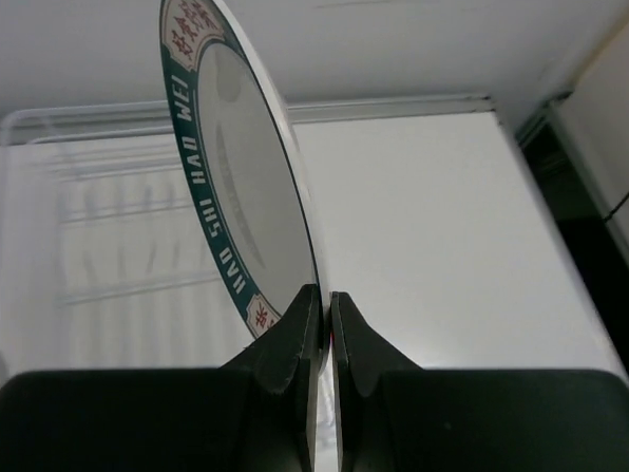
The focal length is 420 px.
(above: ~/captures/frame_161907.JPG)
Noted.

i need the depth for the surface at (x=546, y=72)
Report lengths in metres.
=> 0.755 m
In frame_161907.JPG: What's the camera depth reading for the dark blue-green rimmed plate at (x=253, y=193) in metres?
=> 0.195 m
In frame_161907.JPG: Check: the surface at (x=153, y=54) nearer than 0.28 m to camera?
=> No
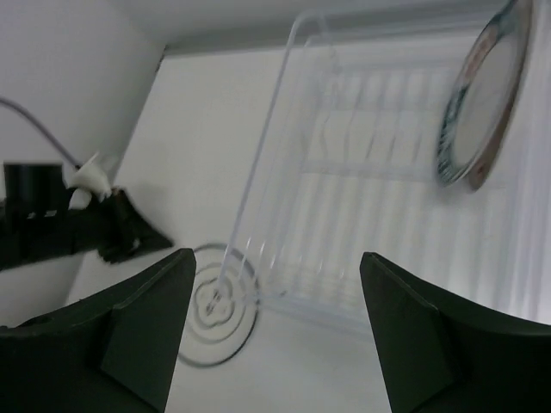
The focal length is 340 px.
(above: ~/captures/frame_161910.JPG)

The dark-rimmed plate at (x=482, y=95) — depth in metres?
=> 0.346 m
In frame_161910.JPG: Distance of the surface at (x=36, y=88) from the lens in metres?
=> 0.668 m
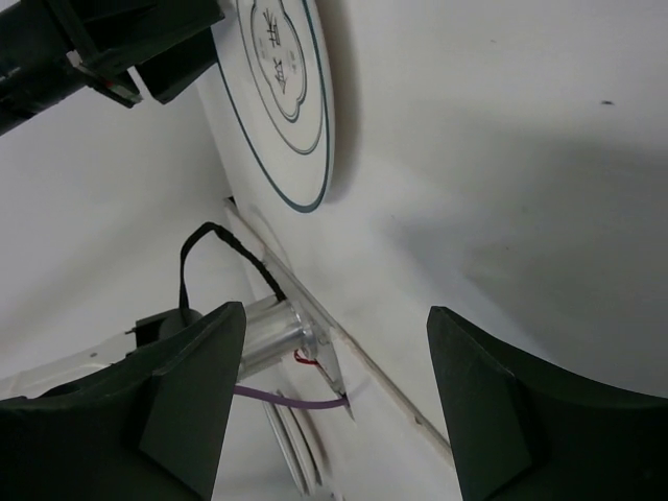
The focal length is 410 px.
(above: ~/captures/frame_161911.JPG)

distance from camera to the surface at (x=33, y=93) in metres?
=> 0.270 m
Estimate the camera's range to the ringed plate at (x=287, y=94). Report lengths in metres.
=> 0.254 m
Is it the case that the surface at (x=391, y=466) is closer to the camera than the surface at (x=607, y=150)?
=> No
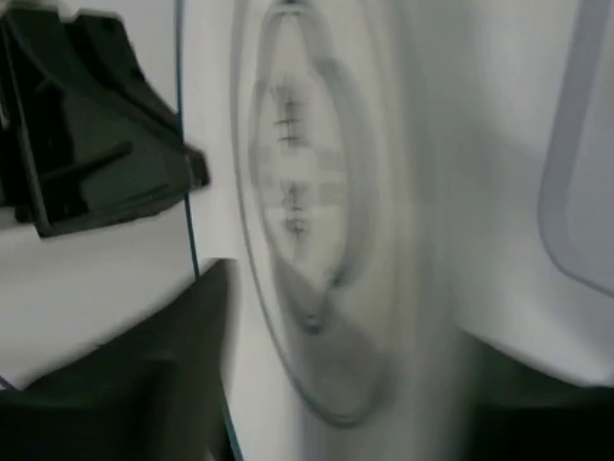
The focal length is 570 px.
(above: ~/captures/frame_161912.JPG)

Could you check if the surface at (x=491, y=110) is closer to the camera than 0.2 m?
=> No
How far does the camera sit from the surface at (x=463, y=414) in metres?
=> 0.080 m
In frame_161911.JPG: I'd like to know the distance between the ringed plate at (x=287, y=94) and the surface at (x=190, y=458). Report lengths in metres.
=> 0.216 m
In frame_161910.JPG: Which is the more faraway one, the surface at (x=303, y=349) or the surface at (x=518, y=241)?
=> The surface at (x=303, y=349)
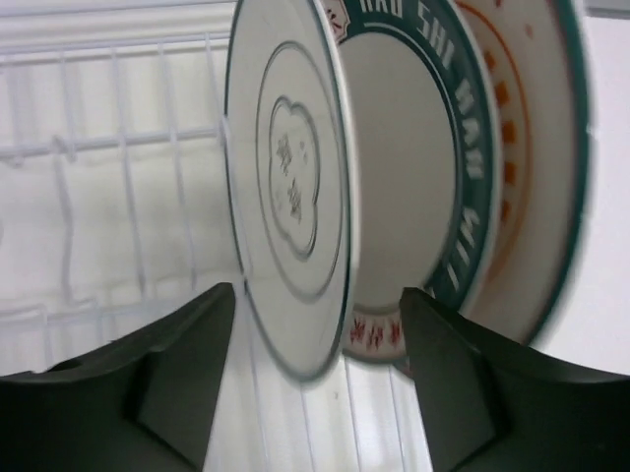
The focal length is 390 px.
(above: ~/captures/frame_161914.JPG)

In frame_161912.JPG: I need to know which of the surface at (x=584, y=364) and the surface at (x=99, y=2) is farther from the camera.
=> The surface at (x=99, y=2)
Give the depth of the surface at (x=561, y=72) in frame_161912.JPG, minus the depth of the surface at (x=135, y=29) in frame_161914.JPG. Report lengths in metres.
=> 0.055 m
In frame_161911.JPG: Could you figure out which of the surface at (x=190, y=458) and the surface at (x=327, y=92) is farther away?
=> The surface at (x=327, y=92)
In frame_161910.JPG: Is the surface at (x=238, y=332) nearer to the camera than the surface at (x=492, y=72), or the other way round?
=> The surface at (x=492, y=72)
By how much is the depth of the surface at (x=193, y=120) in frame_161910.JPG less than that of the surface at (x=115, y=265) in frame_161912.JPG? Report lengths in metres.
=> 0.104 m
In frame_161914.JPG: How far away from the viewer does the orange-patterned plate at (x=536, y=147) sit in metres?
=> 0.107 m
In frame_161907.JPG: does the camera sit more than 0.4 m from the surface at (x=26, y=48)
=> Yes
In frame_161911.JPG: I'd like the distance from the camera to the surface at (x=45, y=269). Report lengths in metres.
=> 0.637 m
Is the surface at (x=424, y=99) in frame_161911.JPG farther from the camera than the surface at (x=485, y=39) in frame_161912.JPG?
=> No
